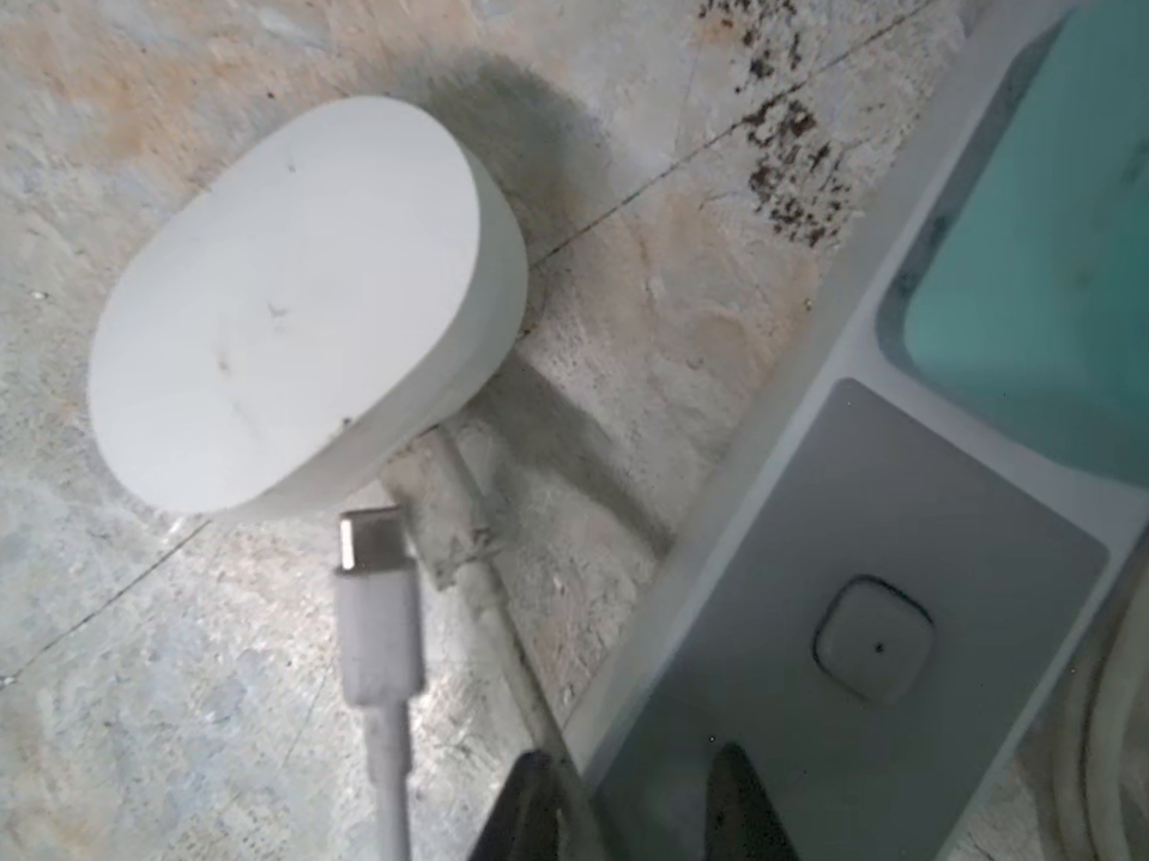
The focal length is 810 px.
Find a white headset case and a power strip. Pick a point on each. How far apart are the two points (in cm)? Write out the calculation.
White headset case: pixel (302, 319), depth ~ 9.9 cm
Power strip: pixel (847, 493), depth ~ 10.0 cm
Difference across the image ~ 7.0 cm
Depth difference = 10.0 - 9.9 = 0.1 cm
Straight-line distance = sqrt(difference across the image**2 + depth difference**2) = sqrt(7.0**2 + 0.1**2) = 7.0 cm
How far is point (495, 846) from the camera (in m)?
0.08
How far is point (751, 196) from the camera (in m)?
0.13
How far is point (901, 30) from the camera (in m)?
0.13
